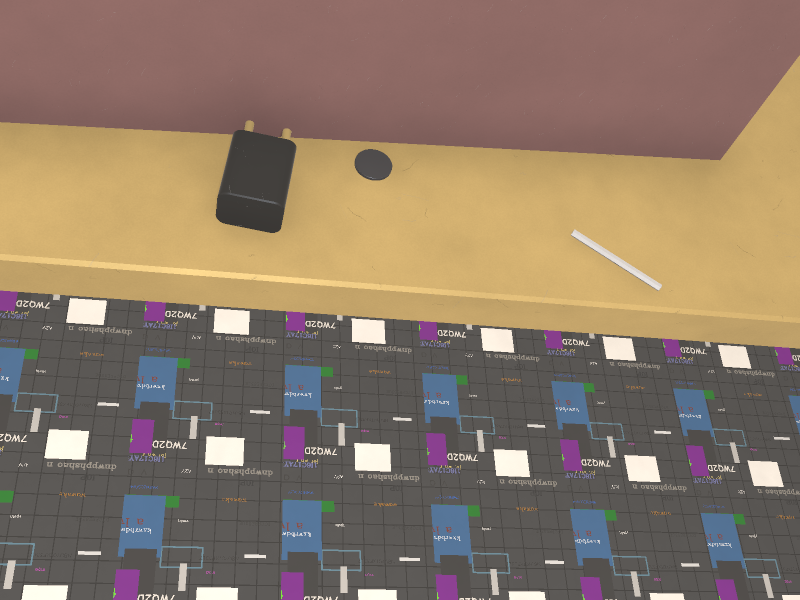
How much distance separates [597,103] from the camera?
0.509 metres

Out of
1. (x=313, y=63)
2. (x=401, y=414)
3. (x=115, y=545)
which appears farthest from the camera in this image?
(x=401, y=414)

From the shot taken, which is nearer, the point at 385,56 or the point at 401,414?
the point at 385,56

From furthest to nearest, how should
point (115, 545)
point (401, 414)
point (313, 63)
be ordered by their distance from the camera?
point (401, 414) > point (115, 545) > point (313, 63)

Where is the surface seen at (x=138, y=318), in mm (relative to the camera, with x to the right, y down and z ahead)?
(-340, 24, 1245)

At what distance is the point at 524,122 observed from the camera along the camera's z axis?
1.689 ft

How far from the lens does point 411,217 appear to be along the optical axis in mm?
492

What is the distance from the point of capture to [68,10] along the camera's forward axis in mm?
415

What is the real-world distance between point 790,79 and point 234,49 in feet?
1.227

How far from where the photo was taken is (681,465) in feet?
4.281

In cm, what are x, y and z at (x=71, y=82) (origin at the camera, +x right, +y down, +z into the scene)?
(-15.5, -10.2, 45.1)

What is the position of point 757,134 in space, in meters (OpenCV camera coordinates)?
(0.218, -0.101, 0.584)

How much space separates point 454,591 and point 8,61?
0.877 metres

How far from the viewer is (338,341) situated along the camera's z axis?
4.238 feet

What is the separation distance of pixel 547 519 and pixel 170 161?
34.40 inches

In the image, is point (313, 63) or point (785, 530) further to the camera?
point (785, 530)

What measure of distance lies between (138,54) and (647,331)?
0.294 meters

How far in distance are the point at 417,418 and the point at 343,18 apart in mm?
867

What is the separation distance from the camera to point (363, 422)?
1236 mm

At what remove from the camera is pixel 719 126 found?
0.538 m

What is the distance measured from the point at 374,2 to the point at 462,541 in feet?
2.845

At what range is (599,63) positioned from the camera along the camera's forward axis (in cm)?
48.3
